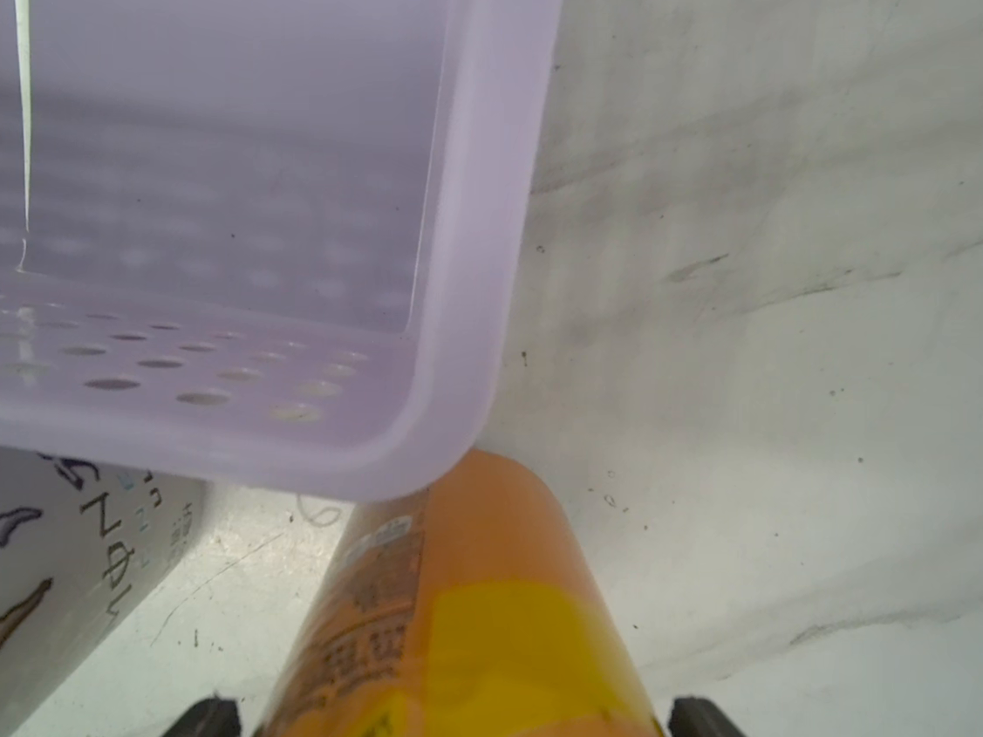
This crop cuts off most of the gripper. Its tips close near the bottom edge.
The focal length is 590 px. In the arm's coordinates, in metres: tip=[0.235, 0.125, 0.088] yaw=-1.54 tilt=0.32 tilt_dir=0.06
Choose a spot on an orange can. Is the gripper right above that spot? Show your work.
Orange can: pixel (482, 670)
Going straight down, the gripper lands at: (461, 543)
Gap right in the image ≈ 0.003 m
Gap up in the image ≈ 0.021 m (measured in the arm's xy plane; from this camera angle, the point appears below the landing spot)
Image right, in the arm's axes = (cos(yaw), sin(yaw)) = (cos(-1.54), sin(-1.54)) = (0.031, -1.000)
Image up, in the arm's axes = (-sin(yaw), cos(yaw)) = (1.000, 0.031)
Move = gap right × image right + gap up × image up = 0.003 × (0.031, -1.000) + 0.021 × (1.000, 0.031) = (0.021, -0.002) m
New position = tip + move = (0.235, 0.125) + (0.021, -0.002) = (0.256, 0.123) m
Length of the move = √(0.021² + (-0.002)²) = 0.021 m
Lined up (within 0.02 m)? 0.021 ≥ 0.02, so no
